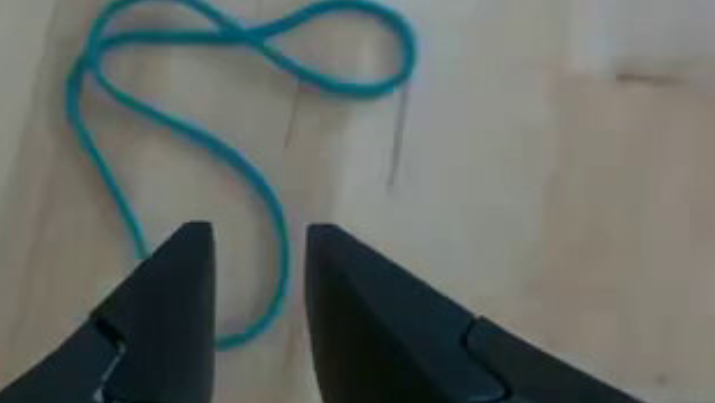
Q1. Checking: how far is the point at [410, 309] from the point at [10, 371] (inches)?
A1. 4.0 in.

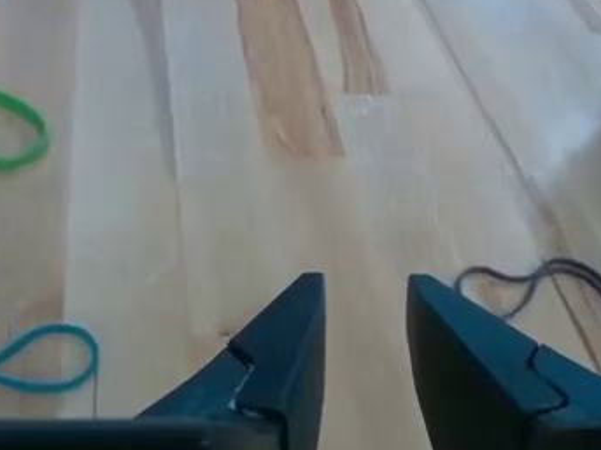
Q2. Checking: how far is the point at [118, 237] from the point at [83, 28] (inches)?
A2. 5.5 in.

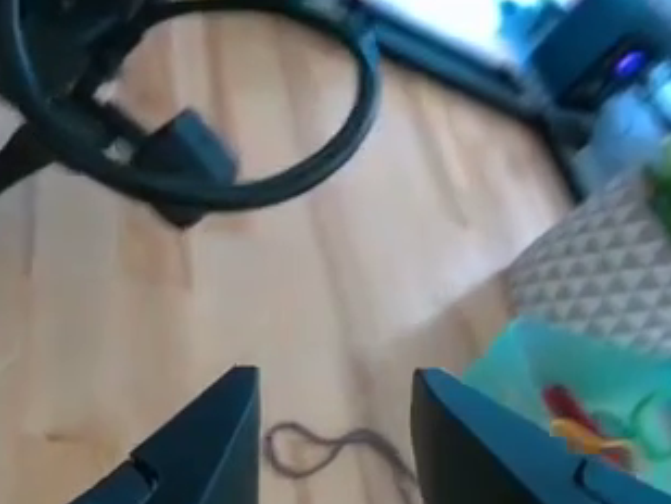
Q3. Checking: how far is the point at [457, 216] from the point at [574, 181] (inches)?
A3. 9.2 in.

